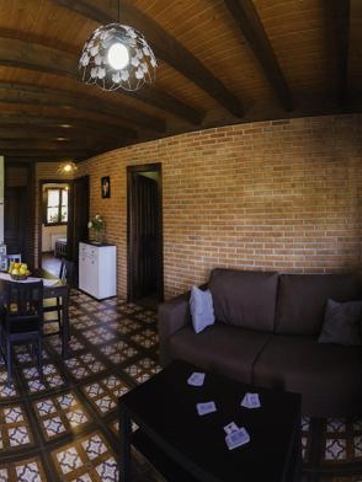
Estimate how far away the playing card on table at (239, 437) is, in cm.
152.1
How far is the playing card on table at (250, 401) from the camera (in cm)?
179.4
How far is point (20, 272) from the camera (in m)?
3.473
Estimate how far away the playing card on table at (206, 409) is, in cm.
174.3
